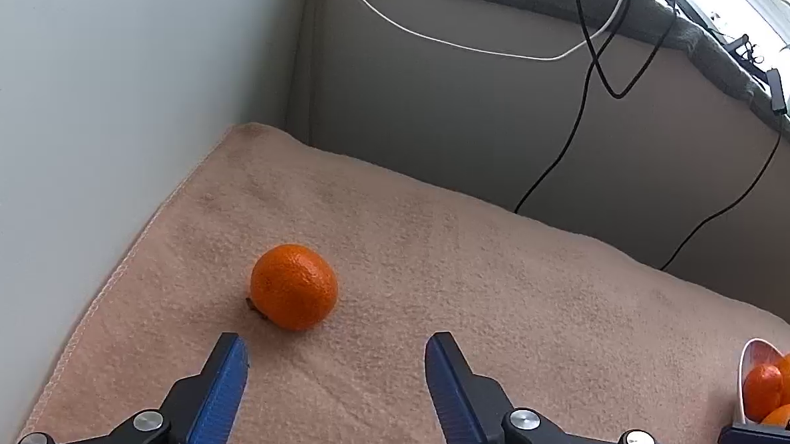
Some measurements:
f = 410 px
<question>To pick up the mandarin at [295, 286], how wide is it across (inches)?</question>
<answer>1.4 in</answer>
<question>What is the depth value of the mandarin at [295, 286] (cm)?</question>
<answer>15.8 cm</answer>
